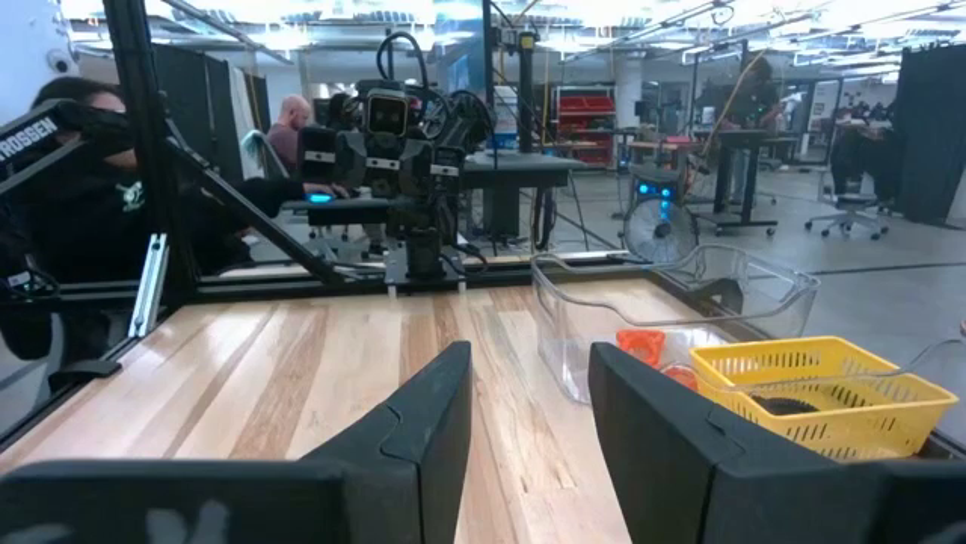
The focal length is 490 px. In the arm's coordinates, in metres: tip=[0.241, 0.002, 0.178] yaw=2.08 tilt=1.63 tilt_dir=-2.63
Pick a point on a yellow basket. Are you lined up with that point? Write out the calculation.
Yellow basket: at (877, 414)
Spot straight below the gripper: below the picture
Error right in the picture: about 0.270 m
Error up in the picture: about 0.200 m
Picture right, in the arm's axes = (cos(yaw), sin(yaw)) = (cos(2.08), sin(2.08)) = (-0.487, 0.873)
Picture up, in the arm's axes = (-sin(yaw), cos(yaw)) = (-0.873, -0.487)
Move = error right * picture right + error up * picture up = 0.270 * (-0.487, 0.873) + 0.200 * (-0.873, -0.487) = (-0.306, 0.138) m
Goal = tip + move = (0.241, 0.002) + (-0.306, 0.138) = (-0.065, 0.140) m
Distance to move = sqrt((-0.306)^2 + 0.138^2) = 0.336 m
Lined up (within 0.02 m)? 0.336 >= 0.02, so no
